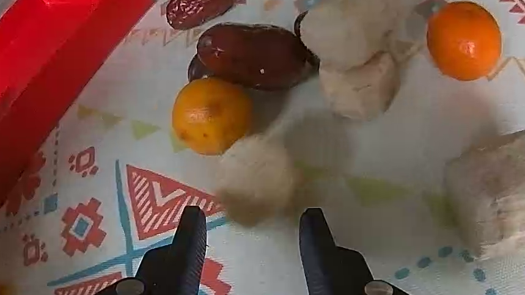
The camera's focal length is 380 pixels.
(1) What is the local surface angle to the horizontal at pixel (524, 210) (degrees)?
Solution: 35°
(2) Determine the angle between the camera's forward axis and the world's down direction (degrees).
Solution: 38°
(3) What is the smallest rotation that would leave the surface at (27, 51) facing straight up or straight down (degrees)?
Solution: 1°
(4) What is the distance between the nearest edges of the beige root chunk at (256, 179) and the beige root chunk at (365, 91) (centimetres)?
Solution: 2.9 cm
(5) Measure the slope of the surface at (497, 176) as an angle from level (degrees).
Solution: 16°
